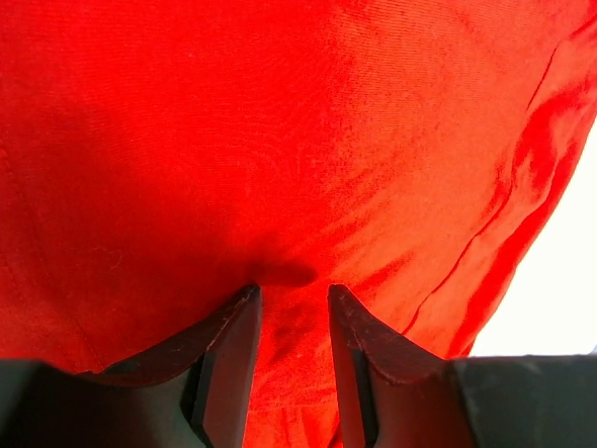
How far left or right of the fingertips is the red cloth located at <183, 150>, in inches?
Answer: Left 1.0in
